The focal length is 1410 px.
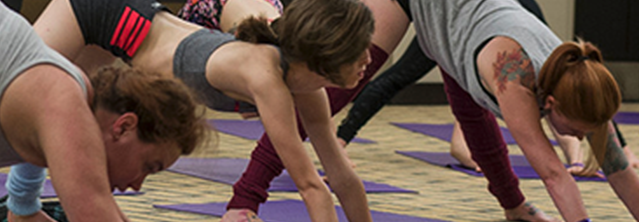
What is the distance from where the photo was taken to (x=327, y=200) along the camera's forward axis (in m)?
3.02

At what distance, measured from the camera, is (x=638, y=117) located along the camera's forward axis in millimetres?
9882

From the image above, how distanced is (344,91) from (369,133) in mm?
3621

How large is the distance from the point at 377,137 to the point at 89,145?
18.4 ft

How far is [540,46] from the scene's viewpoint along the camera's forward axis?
11.7ft

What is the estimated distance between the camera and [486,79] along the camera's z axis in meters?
3.60

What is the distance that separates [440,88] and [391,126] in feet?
6.73

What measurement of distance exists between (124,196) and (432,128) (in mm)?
3800

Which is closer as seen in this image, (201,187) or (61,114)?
(61,114)

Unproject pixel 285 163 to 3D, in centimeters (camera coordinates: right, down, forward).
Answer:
(-8, 12, 316)

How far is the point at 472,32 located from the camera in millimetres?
3733

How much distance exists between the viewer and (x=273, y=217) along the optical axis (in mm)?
4266

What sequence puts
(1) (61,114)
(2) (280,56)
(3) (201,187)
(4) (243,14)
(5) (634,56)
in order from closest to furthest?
1. (1) (61,114)
2. (2) (280,56)
3. (4) (243,14)
4. (3) (201,187)
5. (5) (634,56)

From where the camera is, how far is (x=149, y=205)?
4.46m

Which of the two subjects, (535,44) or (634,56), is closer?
(535,44)

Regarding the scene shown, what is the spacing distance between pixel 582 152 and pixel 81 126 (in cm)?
493

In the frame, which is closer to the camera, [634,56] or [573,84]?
[573,84]

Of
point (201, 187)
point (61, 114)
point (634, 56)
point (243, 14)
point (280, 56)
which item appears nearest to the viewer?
point (61, 114)

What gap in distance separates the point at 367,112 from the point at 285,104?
2708 mm

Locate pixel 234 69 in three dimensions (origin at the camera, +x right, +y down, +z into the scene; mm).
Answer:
(-194, -96, 3231)

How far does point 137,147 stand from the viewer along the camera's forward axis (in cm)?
212

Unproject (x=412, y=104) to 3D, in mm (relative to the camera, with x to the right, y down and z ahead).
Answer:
(666, -52, 10207)

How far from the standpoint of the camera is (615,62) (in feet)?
37.8
